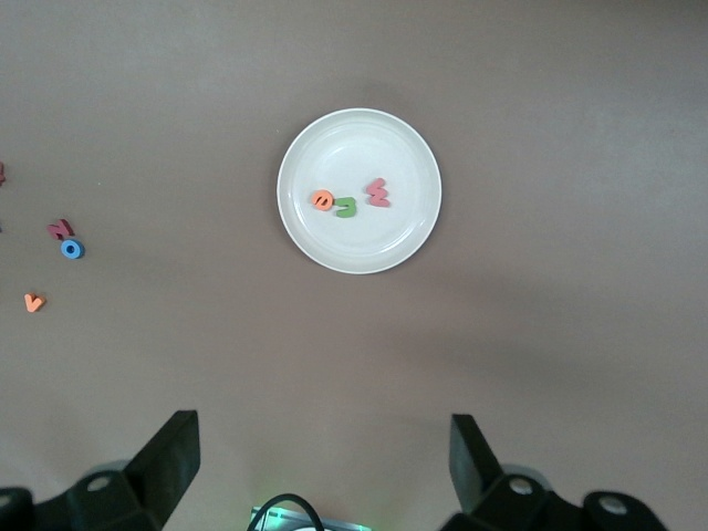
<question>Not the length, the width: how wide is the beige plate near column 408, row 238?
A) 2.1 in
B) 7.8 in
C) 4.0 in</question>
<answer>B)</answer>
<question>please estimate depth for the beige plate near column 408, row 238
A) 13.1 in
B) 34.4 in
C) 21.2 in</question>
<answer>C)</answer>
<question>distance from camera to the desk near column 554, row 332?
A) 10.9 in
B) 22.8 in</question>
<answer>B)</answer>
